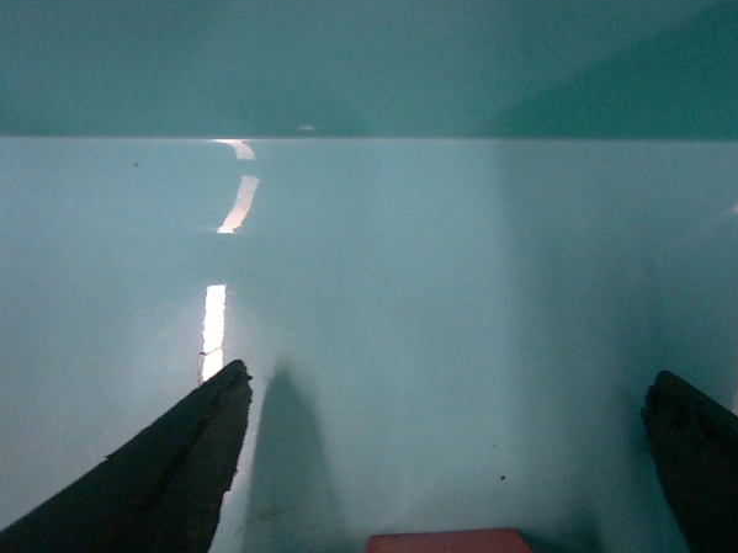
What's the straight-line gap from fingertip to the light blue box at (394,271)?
I estimate 2.8 cm.
